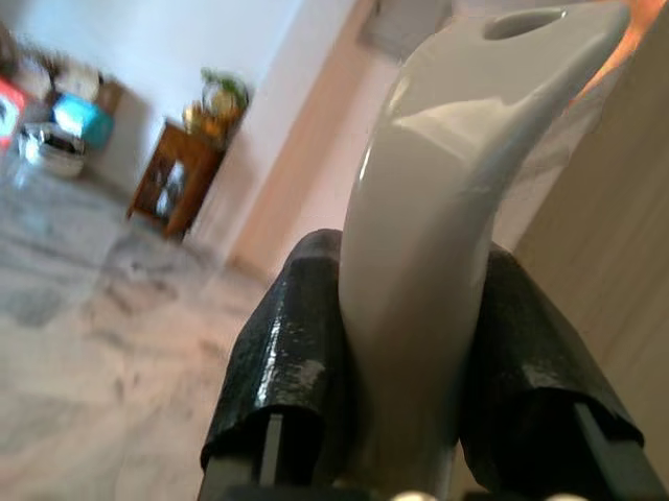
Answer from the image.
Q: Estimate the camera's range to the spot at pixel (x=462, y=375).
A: 6.3 cm.
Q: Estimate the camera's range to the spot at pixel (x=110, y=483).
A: 100.6 cm.
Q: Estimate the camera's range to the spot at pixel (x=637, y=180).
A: 79.5 cm.
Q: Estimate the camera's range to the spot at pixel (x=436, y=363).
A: 6.1 cm.
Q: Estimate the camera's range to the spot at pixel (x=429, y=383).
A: 6.2 cm.
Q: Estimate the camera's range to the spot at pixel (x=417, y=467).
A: 6.6 cm.
